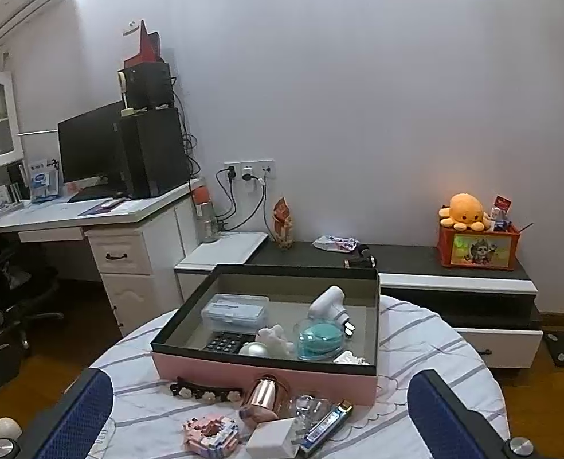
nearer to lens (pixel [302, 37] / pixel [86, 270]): pixel [302, 37]
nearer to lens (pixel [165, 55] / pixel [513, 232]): pixel [513, 232]
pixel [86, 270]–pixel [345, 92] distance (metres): 2.00
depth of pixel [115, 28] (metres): 1.56
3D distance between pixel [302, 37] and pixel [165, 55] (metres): 0.68
